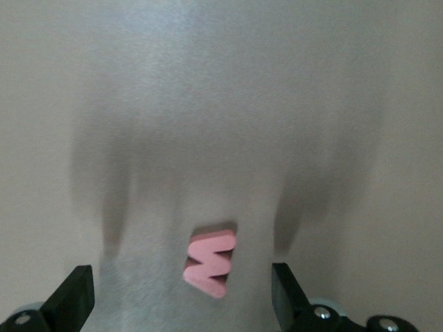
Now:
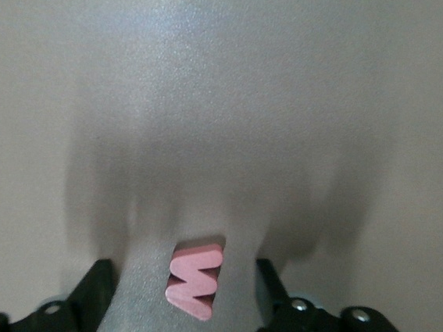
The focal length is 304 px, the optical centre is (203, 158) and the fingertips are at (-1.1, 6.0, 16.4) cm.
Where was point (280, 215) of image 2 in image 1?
[287, 204]
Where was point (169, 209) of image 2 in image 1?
[185, 199]
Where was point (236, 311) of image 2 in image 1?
[247, 290]
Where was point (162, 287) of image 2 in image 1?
[180, 269]
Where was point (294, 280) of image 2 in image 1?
[299, 262]
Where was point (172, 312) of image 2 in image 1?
[188, 291]
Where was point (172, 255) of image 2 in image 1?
[189, 240]
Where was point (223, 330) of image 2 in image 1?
[235, 307]
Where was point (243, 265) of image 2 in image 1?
[254, 248]
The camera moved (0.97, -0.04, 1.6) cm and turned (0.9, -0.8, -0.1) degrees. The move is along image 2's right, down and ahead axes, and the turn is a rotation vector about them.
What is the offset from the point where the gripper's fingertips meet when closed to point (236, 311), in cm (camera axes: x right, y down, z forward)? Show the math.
In image 1: (247, 290)
Lens distortion: small
Corrected for the turn = (247, 290) rotated by (-0.9, 0.8, 0.1) degrees = (251, 296)
Disparity in x = 251 - 236 = 15 px
Pixels from centre = 251 - 203 = 48 px
Depth = (focal length · move right - pixels from centre · move ahead) / disparity = (304 · 0.97 - 48 · 1.6) / 15 = (294.88 - 76.8) / 15 = 218.08 / 15 = 14.5 cm
Right of the camera = (x - centre x) · depth / focal length = (236 - 203) · 14.5 / 304 = 1.6 cm
Down from the camera = (y - centre y) · depth / focal length = (311 - 158) · 14.5 / 304 = 7.3 cm
Offset = (right, down, depth) - fingertips = (1.6, 7.3, 14.5) - (-1.1, 6.0, 16.4) = (2.7, 1.3, -1.9) cm
Between the fingers? maybe
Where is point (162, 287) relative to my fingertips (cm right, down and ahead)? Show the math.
In image 1: (180, 269)
Lens distortion: small
Corrected for the turn = (180, 269) rotated by (-0.9, 0.8, 0.1) degrees = (184, 274)
Disparity in x = 184 - 162 = 22 px
Pixels from centre = 184 - 203 = -19 px
Depth = (focal length · move right - pixels from centre · move ahead) / disparity = (304 · 0.97 - (-19) · 1.6) / 22 = (294.88 - (-30.4)) / 22 = 325.28 / 22 = 14.8 cm
Right of the camera = (x - centre x) · depth / focal length = (162 - 203) · 14.8 / 304 = -2.0 cm
Down from the camera = (y - centre y) · depth / focal length = (287 - 158) · 14.8 / 304 = 6.3 cm
Offset = (right, down, depth) - fingertips = (-2.0, 6.3, 14.8) - (-1.1, 6.0, 16.4) = (-0.9, 0.3, -1.6) cm
Between the fingers? yes
